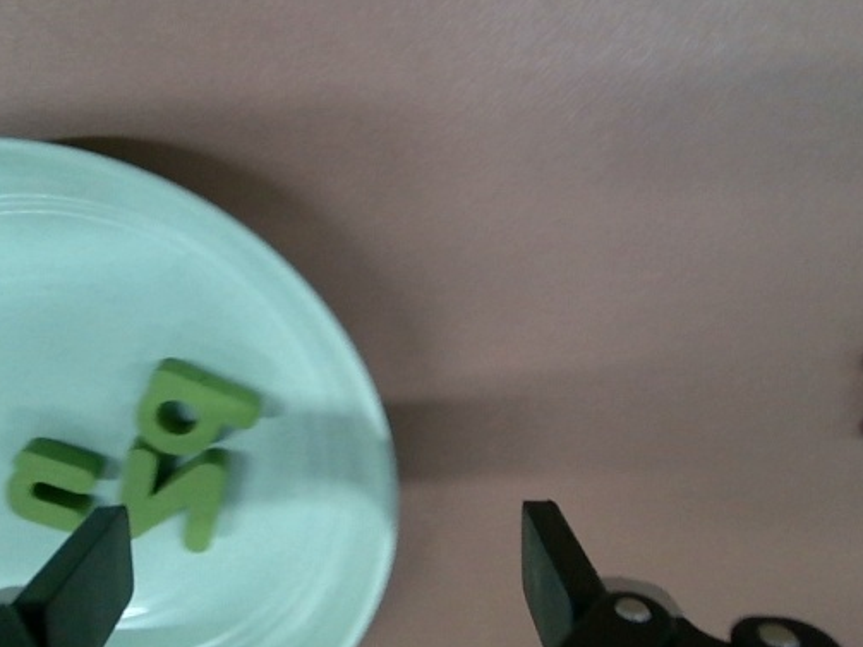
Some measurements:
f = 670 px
fingertips to the mint green plate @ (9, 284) (meters): 0.11
fingertip-to-green n-shaped letter @ (54, 477) lateral offset (meters): 0.08 to the left
the green n-shaped letter @ (54, 477) depth (meters): 0.19
